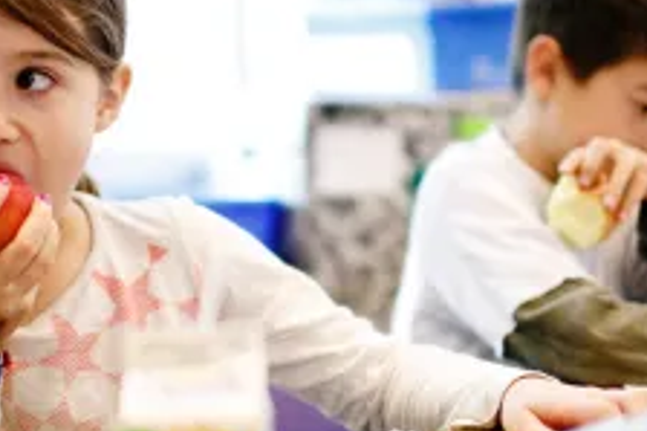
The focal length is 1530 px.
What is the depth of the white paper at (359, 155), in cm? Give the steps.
Edges: (309, 159), (408, 159)
Real size ≈ 17.8 cm
Size in the image = 408 - 309 = 99 px
Distance from the camera = focal length · real size / size in the image = 1530 · 17.8 / 99 = 275.1 cm
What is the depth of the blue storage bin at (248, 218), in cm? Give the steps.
Edges: (206, 202), (292, 261)
Real size ≈ 18.3 cm
Size in the image = √((292 - 206)² + (261 - 202)²) = 104 px
Distance from the camera = focal length · real size / size in the image = 1530 · 18.3 / 104 = 269.2 cm
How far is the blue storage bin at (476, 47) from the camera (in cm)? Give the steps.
Edges: (470, 2), (470, 91)
Real size ≈ 17.8 cm
Size in the image = 91 - 2 = 89 px
Distance from the camera = focal length · real size / size in the image = 1530 · 17.8 / 89 = 306.0 cm
